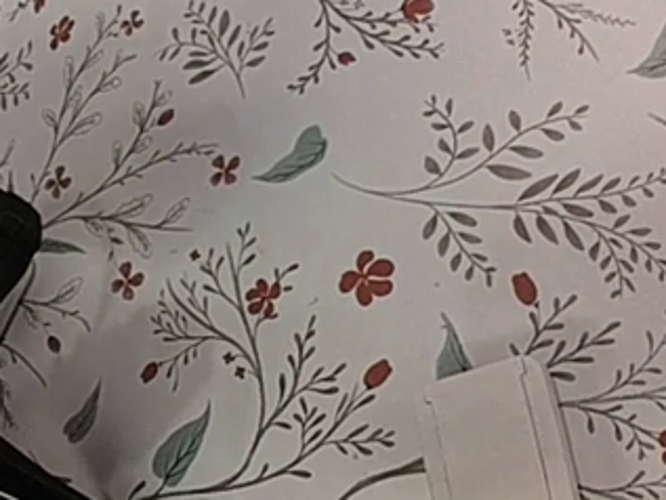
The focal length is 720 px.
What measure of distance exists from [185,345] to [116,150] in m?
0.088

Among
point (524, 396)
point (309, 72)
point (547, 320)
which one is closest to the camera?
point (524, 396)

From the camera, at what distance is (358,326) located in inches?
8.45

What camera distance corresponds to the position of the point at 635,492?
0.171 m

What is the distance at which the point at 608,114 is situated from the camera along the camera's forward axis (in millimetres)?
199

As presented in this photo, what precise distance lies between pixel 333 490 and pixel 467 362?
0.178 ft

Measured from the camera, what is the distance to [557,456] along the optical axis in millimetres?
163

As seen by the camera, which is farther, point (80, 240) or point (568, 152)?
point (80, 240)

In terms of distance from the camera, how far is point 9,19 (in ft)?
1.084

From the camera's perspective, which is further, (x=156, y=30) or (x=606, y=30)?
(x=156, y=30)

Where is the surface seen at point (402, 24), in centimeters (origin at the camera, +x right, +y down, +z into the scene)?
(2.5, -7.6, 23.4)

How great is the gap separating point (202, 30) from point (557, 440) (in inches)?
7.84

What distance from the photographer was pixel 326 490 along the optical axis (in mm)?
206

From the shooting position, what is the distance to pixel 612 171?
194 millimetres

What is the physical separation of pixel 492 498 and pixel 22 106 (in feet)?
0.867

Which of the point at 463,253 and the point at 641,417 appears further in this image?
the point at 463,253

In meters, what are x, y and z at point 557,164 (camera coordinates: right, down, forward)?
(0.066, -0.024, 0.202)

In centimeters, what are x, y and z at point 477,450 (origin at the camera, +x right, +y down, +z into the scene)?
(3.6, 4.9, 17.0)

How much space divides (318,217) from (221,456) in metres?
0.083

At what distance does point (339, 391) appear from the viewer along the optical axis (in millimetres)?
212

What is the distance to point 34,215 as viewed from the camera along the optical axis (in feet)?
0.557

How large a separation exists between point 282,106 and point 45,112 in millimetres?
123

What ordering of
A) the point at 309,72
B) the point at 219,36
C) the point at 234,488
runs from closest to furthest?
the point at 234,488
the point at 309,72
the point at 219,36
